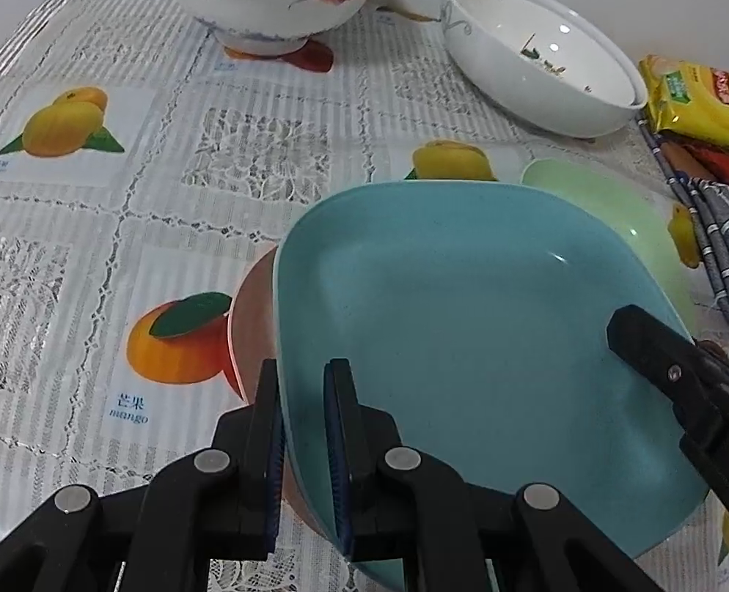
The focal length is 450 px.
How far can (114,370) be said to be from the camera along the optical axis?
172 millimetres

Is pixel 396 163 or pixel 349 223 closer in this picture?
pixel 349 223

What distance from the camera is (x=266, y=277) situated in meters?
0.185

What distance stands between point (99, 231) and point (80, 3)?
0.887 ft

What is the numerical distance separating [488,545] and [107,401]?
0.160 m

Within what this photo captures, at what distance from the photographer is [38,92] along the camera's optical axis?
225 millimetres

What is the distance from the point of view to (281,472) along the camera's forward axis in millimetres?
84

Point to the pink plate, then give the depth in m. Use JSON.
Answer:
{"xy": [253, 315], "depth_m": 0.178}

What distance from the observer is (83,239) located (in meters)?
0.192

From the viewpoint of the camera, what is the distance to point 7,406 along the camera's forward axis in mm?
148

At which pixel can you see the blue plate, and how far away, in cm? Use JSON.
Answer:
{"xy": [457, 330], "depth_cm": 16.2}

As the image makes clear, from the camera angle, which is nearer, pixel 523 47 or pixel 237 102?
pixel 237 102

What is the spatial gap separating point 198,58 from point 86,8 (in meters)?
0.145

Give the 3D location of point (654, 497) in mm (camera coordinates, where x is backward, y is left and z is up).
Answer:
(-120, -101, -70)

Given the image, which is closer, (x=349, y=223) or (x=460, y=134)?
(x=349, y=223)

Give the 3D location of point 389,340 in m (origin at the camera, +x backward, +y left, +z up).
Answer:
(-0.155, -0.009, -0.015)

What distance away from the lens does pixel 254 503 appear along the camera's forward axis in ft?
0.238

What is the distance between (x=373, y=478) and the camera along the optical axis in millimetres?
78

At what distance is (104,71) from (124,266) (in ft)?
0.545
